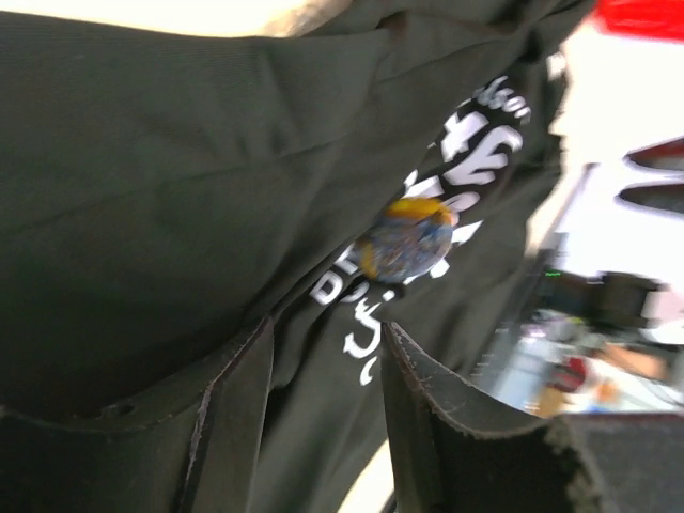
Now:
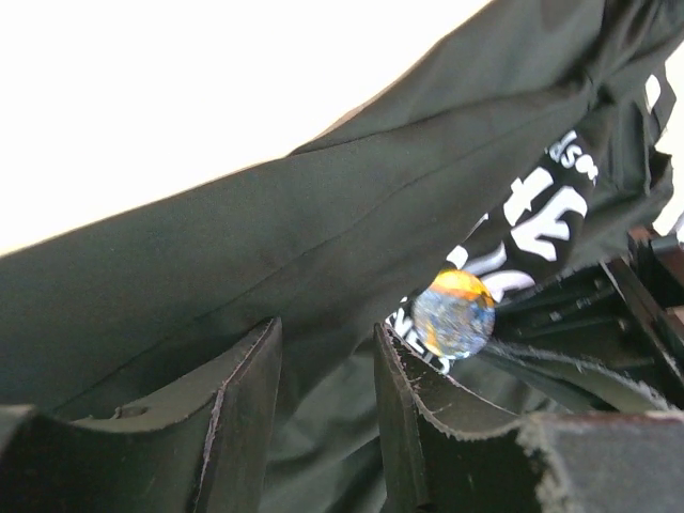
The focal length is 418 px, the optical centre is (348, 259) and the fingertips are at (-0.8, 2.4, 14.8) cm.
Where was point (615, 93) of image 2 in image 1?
[540, 42]
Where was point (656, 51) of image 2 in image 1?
[574, 9]
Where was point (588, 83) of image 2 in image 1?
[521, 25]
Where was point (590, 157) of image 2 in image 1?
[522, 98]
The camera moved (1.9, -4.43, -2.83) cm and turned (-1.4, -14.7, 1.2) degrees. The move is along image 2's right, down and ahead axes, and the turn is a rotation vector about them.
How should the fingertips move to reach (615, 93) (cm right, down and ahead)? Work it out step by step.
Match in image 1: (540, 42)
Lens distortion: small
Corrected for the turn = (540, 42) rotated by (1.4, 14.7, -1.2) degrees = (689, -17)
Disparity in y = -17 − 93 = -110 px
Pixels from centre = -17 − 259 = -276 px
Depth = (focal length × move down − pixels from centre × move ahead) / disparity = (418 × (-4.43) − (-276) × (-2.83)) / (-110) = (-1851.74 − 781.08) / (-110) = -2632.82 / (-110) = 23.9 cm
Right of the camera ≈ 15.4 cm
Down from the camera ≈ -9.6 cm
From the fingertips = (right, down, depth) − fingertips = (15.4, -9.6, 23.9) − (-0.8, 2.4, 14.8) = (16.2, -12.0, 9.1) cm
Between the fingers? no
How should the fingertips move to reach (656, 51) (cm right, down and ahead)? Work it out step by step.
Match in image 1: (574, 9)
Lens distortion: small
Corrected for the turn = (574, 9) rotated by (1.4, 14.7, -1.2) degrees = (738, -66)
Disparity in y = -66 − 51 = -117 px
Pixels from centre = -66 − 259 = -325 px
Depth = (focal length × move down − pixels from centre × move ahead) / disparity = (418 × (-4.43) − (-325) × (-2.83)) / (-117) = (-1851.74 − 919.75) / (-117) = -2771.49 / (-117) = 23.7 cm
Right of the camera ≈ 17.7 cm
Down from the camera ≈ -12.0 cm
From the fingertips = (right, down, depth) − fingertips = (17.7, -12.0, 23.7) − (-0.8, 2.4, 14.8) = (18.5, -14.4, 8.9) cm
Between the fingers? no
